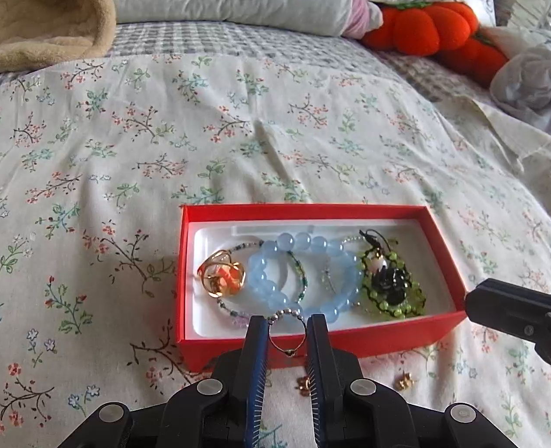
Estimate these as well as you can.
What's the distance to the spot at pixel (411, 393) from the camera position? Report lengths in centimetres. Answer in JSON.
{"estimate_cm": 18.4}
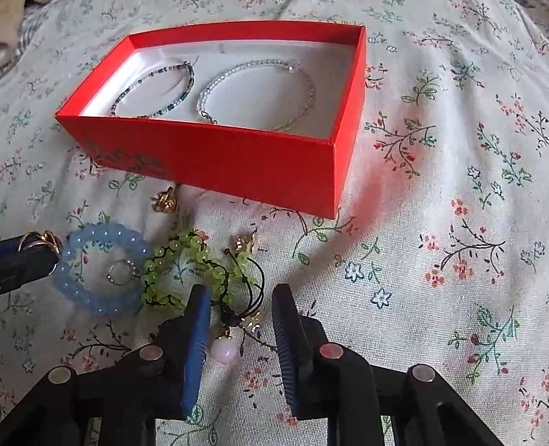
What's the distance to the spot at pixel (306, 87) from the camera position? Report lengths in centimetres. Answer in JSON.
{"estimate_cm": 14.9}
